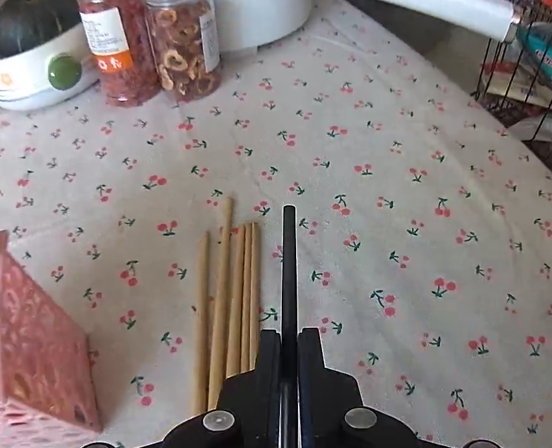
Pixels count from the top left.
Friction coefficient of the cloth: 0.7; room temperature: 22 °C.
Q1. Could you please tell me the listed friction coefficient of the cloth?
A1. 0.7

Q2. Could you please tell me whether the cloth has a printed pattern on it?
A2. Yes, the cloth has a printed pattern.

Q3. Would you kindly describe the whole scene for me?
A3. A pale cloth printed with small red cherries and green stems covers a flat surface. Several thin light-brown sticks lie side by side near a black rod, with dark gripper parts at the bottom edge. A pink patterned object sits at the left, and clear containers of food stand at the back beside white objects.

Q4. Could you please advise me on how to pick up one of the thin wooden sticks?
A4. Grip gently around the middle

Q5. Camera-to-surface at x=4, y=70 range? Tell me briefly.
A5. The depth is 291 mm.

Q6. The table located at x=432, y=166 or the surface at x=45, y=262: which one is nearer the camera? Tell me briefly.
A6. The surface at x=45, y=262 is nearer the lens.

